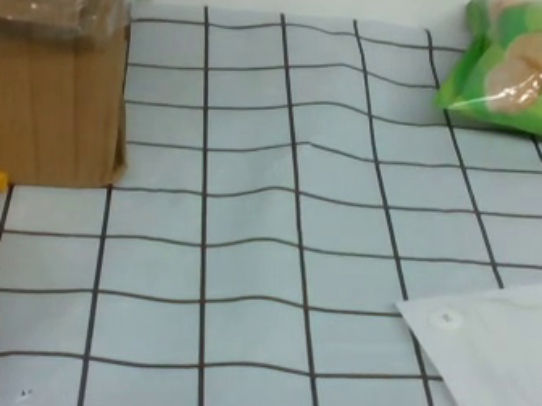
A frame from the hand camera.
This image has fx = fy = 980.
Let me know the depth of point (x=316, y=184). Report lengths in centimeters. 52.9 cm
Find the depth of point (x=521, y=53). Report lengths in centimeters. 57.4 cm
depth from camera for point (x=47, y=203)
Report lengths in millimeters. 480 mm
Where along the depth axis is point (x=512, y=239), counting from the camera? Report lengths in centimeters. 52.1 cm
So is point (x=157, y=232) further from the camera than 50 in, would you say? no
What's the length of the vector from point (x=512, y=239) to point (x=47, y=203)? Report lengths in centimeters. 24.1 cm
